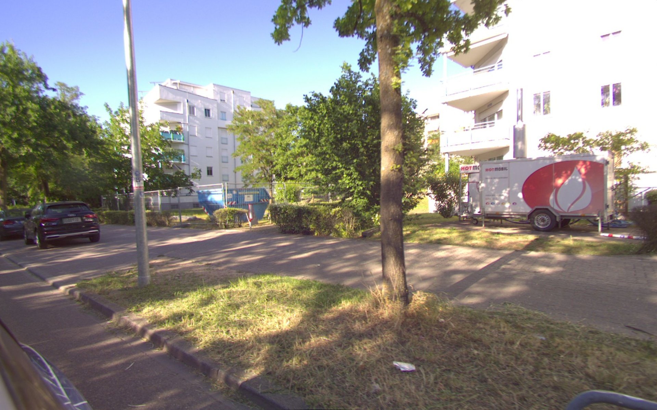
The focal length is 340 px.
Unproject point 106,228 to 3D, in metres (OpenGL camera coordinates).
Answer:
(-13.07, -1.43, -20.56)

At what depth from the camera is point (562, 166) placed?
937 cm

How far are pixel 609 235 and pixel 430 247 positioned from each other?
4.38 metres

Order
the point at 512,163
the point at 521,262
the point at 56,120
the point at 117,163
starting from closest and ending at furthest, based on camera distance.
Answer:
the point at 521,262, the point at 512,163, the point at 56,120, the point at 117,163

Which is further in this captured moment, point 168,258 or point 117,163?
point 117,163

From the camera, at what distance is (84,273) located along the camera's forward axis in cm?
753

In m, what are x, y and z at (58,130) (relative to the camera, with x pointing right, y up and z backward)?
(-15.72, 4.24, -20.27)

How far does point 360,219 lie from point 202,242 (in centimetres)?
517

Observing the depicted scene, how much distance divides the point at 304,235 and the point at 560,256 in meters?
7.20

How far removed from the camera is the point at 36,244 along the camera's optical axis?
11840 mm

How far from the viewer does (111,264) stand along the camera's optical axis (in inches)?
331

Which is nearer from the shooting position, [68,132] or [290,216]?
[290,216]

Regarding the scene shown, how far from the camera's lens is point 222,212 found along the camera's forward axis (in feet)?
47.4

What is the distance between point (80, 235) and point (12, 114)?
53.8ft

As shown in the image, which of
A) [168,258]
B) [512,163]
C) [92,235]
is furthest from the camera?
[92,235]

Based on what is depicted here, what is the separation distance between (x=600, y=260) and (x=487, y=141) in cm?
1555

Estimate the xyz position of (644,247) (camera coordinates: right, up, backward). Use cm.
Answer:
(620, -81, -659)

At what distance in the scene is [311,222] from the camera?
36.7ft

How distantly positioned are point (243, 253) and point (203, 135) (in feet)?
147

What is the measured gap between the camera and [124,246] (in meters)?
11.3

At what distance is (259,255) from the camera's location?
325 inches

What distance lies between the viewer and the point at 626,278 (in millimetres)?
4770

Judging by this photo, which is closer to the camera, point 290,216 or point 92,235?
point 290,216
